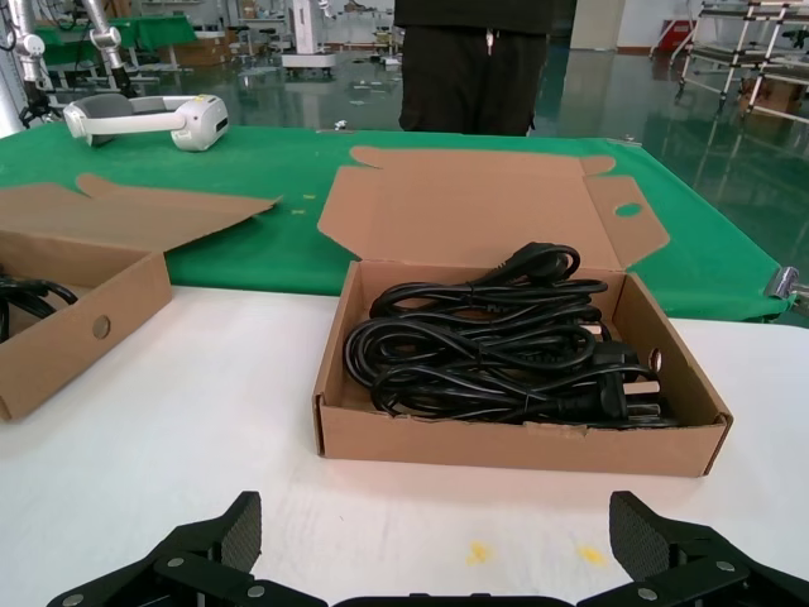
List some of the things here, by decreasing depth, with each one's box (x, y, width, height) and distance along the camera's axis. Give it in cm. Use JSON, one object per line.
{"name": "brown cardboard box", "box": [739, 78, 67, 36], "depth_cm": 396.7}
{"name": "white VR headset", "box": [63, 94, 166, 58], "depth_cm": 80.1}
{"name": "brown cardboard box", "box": [313, 148, 419, 329], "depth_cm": 49.7}
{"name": "brown cardboard box", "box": [0, 176, 273, 244], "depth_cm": 46.6}
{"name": "black power cable", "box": [0, 272, 77, 71], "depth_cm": 41.4}
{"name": "black power cable", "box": [344, 243, 328, 184], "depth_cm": 35.8}

